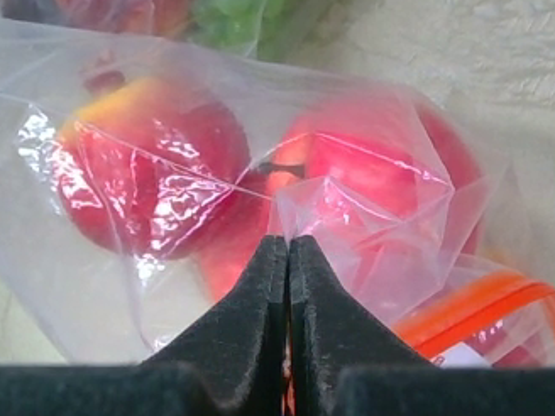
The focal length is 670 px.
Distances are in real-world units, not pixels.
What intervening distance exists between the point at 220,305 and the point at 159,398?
70 mm

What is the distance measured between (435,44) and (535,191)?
0.090 m

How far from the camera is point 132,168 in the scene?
9.24 inches

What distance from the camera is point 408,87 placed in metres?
0.339

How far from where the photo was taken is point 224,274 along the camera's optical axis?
9.46 inches

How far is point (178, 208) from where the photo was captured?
0.233 meters

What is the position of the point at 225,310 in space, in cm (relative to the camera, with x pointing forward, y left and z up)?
(10.1, 0.8, -1.5)

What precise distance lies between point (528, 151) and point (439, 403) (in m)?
0.305

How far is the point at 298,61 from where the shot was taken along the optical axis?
0.364 meters

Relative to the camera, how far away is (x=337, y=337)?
0.090 m

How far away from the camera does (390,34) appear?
346 mm

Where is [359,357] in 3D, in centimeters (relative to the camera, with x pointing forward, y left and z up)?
(8.3, -1.0, -1.8)

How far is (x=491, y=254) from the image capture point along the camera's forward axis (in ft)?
1.044

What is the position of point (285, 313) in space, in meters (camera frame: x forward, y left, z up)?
(0.106, -0.001, -0.017)

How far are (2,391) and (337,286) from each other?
81 mm

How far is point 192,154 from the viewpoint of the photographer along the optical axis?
0.233m
